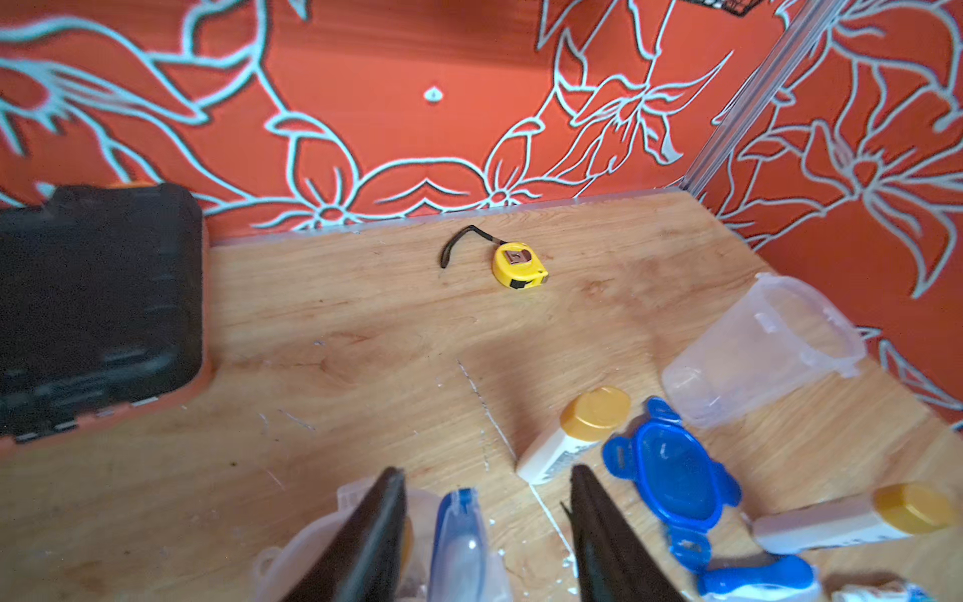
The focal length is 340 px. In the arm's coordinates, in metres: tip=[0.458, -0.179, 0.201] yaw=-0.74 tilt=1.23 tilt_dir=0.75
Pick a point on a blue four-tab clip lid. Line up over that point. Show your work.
Blue four-tab clip lid: at (687, 485)
Where the gripper would land: (429, 568)
Gap right in the image ≈ 0.216 m
Gap up in the image ≈ 0.057 m
Image right, in the arm's axes = (cos(yaw), sin(yaw)) = (cos(-0.74), sin(-0.74)) = (0.738, -0.674)
Image up, in the arm's axes = (-sin(yaw), cos(yaw)) = (0.674, 0.738)
Move = gap right · image right + gap up · image up = 0.216 · (0.738, -0.674) + 0.057 · (0.674, 0.738) = (0.198, -0.104) m
Goal = tip + move = (0.458, -0.179) + (0.198, -0.104) = (0.656, -0.283) m
Length of the move = √(0.198² + (-0.104)²) = 0.224 m
Lined up before moving (within 0.02 m)? 0.224 ≥ 0.02, so no
